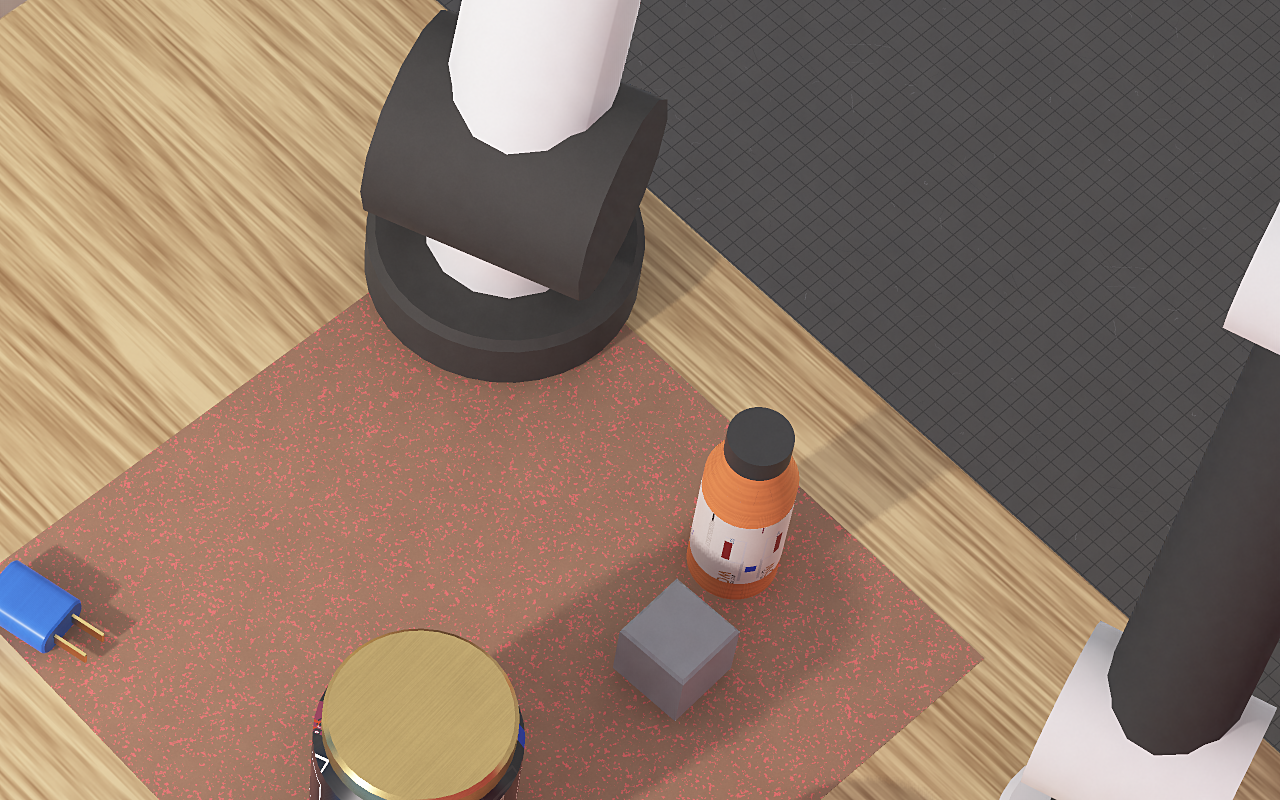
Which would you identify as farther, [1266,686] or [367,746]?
[1266,686]

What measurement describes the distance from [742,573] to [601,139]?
0.207 metres

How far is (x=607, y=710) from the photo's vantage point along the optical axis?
1.770 meters

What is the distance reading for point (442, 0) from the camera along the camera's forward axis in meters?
2.973

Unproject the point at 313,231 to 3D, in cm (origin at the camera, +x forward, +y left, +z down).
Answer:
(188.9, 15.6, -8.1)

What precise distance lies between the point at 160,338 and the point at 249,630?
0.526 ft

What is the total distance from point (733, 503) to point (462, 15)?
24.6cm

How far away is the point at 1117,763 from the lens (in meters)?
1.607

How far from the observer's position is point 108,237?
187.6 centimetres

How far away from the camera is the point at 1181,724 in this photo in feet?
5.216

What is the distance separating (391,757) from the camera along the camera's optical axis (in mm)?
1628

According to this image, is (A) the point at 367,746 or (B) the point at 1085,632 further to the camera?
(B) the point at 1085,632

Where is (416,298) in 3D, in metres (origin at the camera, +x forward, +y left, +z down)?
(1.833, 0.104, -0.047)

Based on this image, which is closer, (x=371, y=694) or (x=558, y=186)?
(x=371, y=694)

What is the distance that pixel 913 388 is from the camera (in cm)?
283.2

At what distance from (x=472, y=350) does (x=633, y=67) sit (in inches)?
45.40

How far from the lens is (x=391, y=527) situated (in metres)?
1.809
